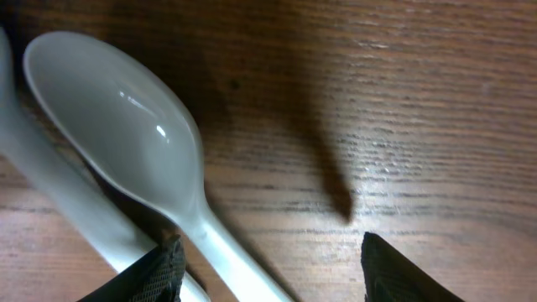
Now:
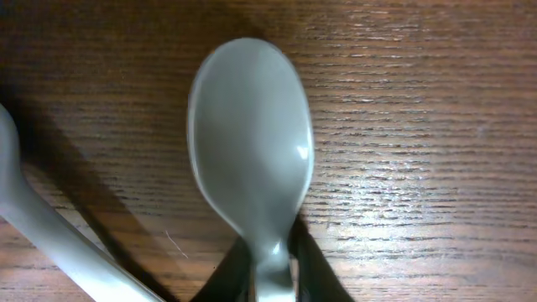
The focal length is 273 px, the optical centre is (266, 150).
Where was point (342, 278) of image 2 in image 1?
[339, 232]
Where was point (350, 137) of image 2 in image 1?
[362, 85]
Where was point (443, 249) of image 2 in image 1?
[436, 207]
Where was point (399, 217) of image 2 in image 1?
[400, 172]
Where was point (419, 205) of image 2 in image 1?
[419, 161]
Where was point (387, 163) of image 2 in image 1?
[394, 115]
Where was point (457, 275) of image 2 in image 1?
[445, 234]
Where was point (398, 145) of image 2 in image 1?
[407, 97]
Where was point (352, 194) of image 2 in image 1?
[358, 145]
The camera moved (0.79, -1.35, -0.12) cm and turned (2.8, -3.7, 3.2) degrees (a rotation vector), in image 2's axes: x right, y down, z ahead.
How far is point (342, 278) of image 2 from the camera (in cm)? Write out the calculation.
Match in image 1: (339, 232)
Lens distortion: small
With the camera's turn undone = (339, 232) rotated by (-2.8, 3.7, -3.2) degrees = (365, 244)
Parallax in y = 244 - 278 = -34 px
Pixels from centre = 244 - 150 = 94 px
Depth = (focal length * move down - pixels from centre * move ahead) / parallax = (273 * (-1.35) - 94 * (-0.12)) / (-34) = (-368.55 - (-11.28)) / (-34) = -357.27 / (-34) = 10.5 cm
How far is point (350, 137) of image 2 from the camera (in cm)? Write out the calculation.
Match in image 1: (362, 85)
Lens distortion: small
With the camera's turn undone = (362, 85) rotated by (-2.8, 3.7, -3.2) degrees = (378, 92)
Parallax in y = 92 - 137 = -45 px
Pixels from centre = 92 - 150 = -58 px
Depth = (focal length * move down - pixels from centre * move ahead) / parallax = (273 * (-1.35) - (-58) * (-0.12)) / (-45) = (-368.55 - 6.96) / (-45) = -375.51 / (-45) = 8.3 cm
